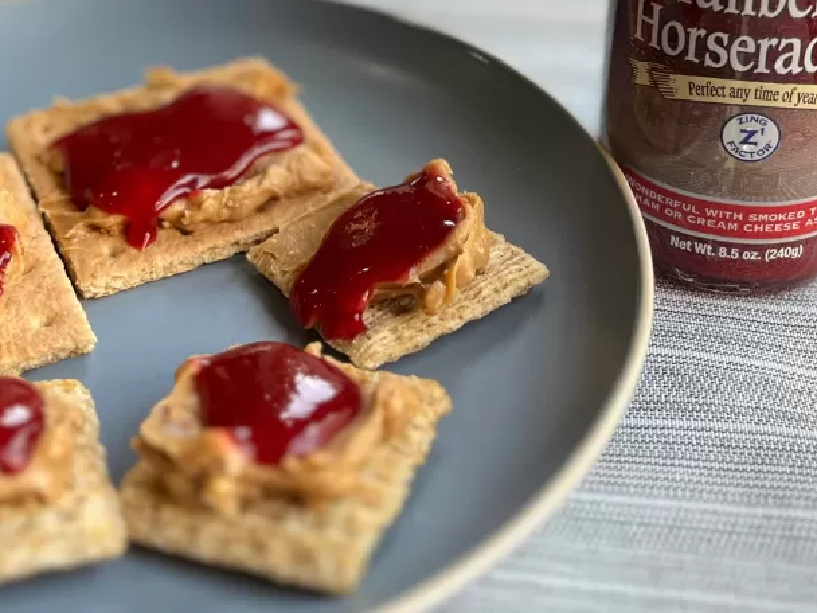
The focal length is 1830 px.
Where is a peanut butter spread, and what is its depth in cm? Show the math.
Pixel: (200, 203)
Edge pixels: (42, 157), (323, 155)
Apparent span = √((323 - 42)² + (157 - 155)²) = 281 px
Physical span ≈ 5.9 cm
Distance from the camera = focal length × physical span / apparent span = 1830 × 5.9 / 281 = 38.4 cm
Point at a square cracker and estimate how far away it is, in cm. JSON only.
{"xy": [16, 313], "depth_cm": 35.6}
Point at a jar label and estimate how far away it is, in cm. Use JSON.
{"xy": [755, 18], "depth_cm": 33.2}
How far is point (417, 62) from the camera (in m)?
0.422
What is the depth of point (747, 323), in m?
0.361
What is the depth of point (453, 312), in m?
0.348
